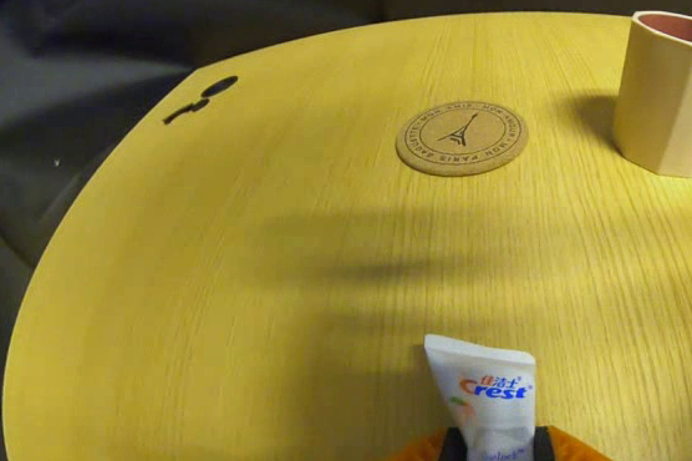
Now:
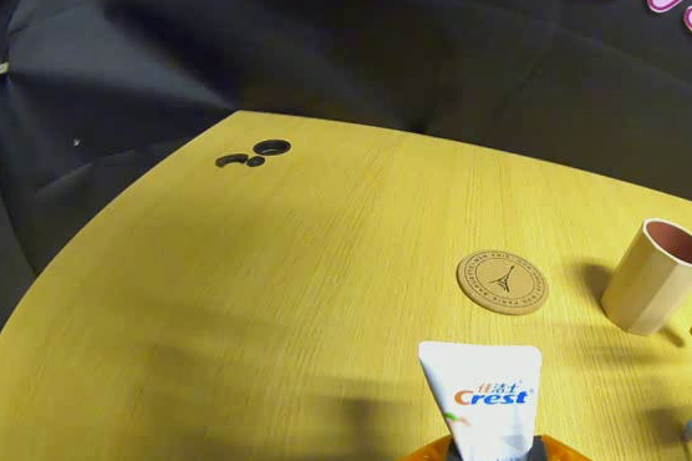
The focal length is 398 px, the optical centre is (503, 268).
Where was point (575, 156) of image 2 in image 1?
[567, 0]
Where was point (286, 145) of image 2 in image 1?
[233, 79]
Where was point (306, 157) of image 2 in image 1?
[251, 83]
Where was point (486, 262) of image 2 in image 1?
[437, 118]
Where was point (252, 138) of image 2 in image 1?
[201, 87]
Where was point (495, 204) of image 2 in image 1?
[466, 63]
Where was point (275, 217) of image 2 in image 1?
[211, 147]
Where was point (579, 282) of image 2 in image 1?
[578, 119]
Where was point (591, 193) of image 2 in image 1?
[598, 35]
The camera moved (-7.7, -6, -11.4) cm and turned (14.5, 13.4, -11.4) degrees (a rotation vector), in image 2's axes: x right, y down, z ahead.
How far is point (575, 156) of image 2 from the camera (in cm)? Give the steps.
Match in image 1: (567, 0)
Lens distortion: too large to triangulate
Estimated depth ~ 62.6 cm
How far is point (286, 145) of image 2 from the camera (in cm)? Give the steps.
Match in image 1: (233, 79)
Lens distortion: too large to triangulate
Estimated depth ~ 46.7 cm
